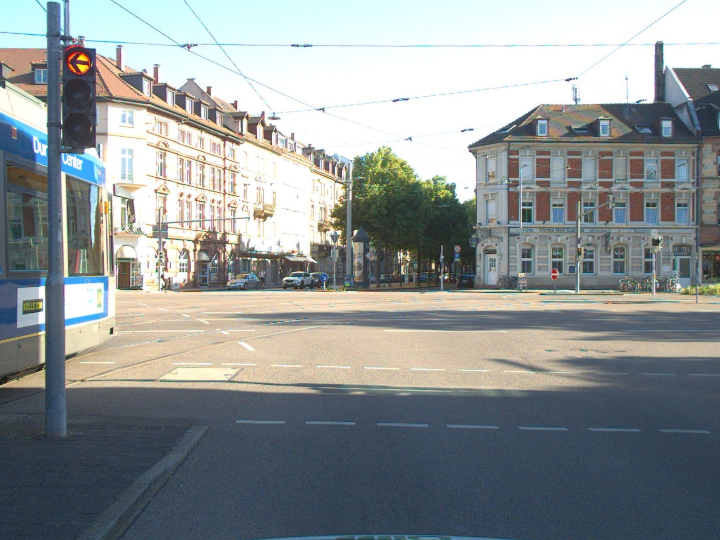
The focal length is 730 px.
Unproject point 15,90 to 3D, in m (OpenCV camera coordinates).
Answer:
(-4.10, -2.04, 8.63)

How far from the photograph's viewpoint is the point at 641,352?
13.3 meters

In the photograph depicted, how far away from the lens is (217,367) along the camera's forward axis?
10.3 meters

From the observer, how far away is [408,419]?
7.35m

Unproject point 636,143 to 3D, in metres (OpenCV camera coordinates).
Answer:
(21.91, -9.53, 57.60)

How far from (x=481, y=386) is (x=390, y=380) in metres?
1.19

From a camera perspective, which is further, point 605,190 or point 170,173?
point 170,173

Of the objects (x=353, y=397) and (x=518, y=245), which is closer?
(x=353, y=397)

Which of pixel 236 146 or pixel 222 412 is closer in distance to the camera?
pixel 222 412

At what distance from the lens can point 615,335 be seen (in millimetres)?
16434

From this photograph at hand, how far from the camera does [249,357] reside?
11.5m

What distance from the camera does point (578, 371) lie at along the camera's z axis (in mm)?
10873

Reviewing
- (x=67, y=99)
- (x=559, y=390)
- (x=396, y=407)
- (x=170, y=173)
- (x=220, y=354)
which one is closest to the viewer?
(x=67, y=99)

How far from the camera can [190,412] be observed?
7.24 m

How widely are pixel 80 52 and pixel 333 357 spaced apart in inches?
268

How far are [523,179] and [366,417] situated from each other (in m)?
53.1

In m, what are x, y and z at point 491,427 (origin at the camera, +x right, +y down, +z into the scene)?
(1.26, 1.44, 6.98)

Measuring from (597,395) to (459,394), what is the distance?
5.56 feet

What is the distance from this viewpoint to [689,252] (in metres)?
58.6

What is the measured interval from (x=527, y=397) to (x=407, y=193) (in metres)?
60.5

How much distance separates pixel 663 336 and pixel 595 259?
43.9 meters

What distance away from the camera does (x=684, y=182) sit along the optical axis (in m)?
58.0

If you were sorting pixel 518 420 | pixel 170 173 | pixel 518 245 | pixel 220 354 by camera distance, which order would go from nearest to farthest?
pixel 518 420 < pixel 220 354 < pixel 518 245 < pixel 170 173
